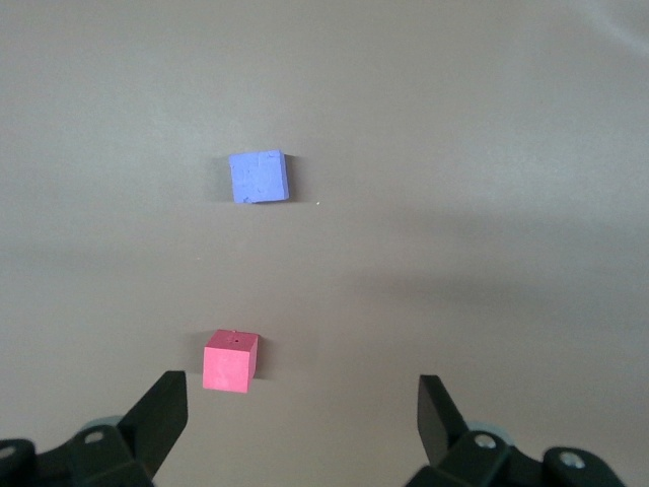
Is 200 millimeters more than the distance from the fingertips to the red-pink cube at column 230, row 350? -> no
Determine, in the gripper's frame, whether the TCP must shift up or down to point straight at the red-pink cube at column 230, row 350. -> down
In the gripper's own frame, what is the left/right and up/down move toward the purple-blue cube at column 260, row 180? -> 7.2 centimeters to the left, then 11.6 centimeters up
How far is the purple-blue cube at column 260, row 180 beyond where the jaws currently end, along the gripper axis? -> roughly 32.0 centimeters
